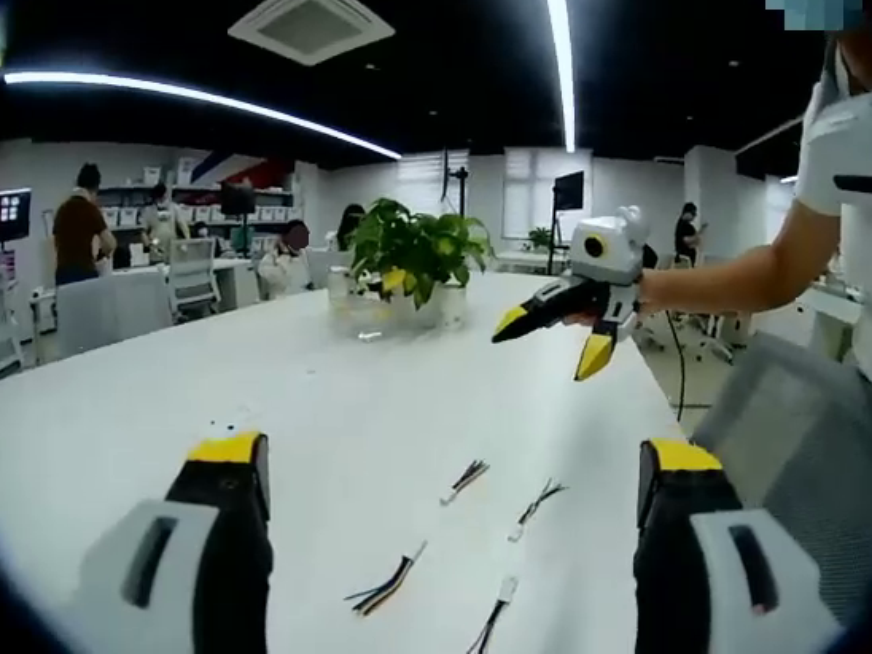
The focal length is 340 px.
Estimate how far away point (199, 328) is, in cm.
73.7
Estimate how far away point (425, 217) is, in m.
0.833
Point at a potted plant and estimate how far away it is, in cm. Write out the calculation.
Pixel: (417, 252)
Endpoints: (353, 243), (468, 269)
Apparent span = sqrt((468 - 353)^2 + (269 - 243)^2) = 118 px
Actual span ≈ 29.7 cm
Distance from the camera = focal length * actual span / apparent span = 340 * 29.7 / 118 = 85.6 cm
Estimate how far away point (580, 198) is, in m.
3.009
